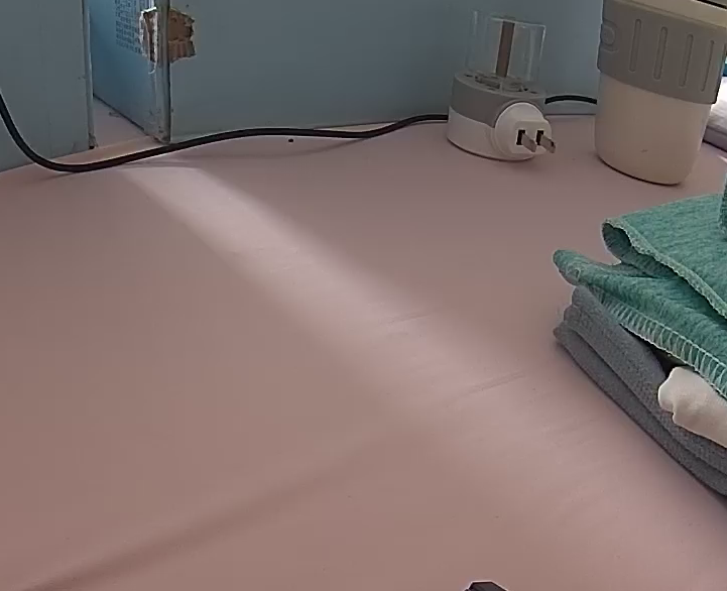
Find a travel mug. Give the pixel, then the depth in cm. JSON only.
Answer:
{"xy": [661, 61], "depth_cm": 40.9}

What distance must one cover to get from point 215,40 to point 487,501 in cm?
29.4

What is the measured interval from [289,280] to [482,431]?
99mm

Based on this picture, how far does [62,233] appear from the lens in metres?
0.291

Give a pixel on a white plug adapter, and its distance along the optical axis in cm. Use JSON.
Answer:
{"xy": [520, 131], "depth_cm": 41.6}

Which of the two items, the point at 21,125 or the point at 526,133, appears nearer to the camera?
the point at 21,125

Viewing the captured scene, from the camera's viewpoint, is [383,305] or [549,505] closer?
[549,505]

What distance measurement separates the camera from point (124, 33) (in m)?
0.402

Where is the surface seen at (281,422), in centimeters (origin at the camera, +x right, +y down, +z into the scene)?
(-2.2, 3.4, 20.1)

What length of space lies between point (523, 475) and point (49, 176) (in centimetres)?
26.6

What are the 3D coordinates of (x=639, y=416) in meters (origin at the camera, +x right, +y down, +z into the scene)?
(0.087, 0.034, 0.221)

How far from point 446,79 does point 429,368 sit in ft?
0.994

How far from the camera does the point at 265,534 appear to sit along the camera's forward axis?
16.5 cm

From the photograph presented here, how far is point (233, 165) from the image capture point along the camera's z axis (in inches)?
14.82

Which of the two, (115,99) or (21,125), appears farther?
(115,99)

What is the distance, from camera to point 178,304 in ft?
0.821

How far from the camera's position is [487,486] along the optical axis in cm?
18.9

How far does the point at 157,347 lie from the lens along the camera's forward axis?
22.7cm

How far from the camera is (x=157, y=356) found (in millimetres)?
222
